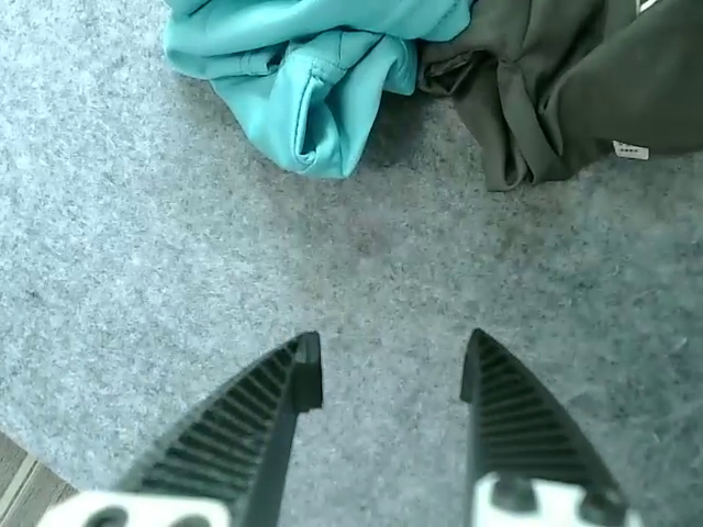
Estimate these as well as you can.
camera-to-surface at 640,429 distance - 24.1 cm.
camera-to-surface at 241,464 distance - 8.6 cm.
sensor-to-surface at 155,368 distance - 27.6 cm.
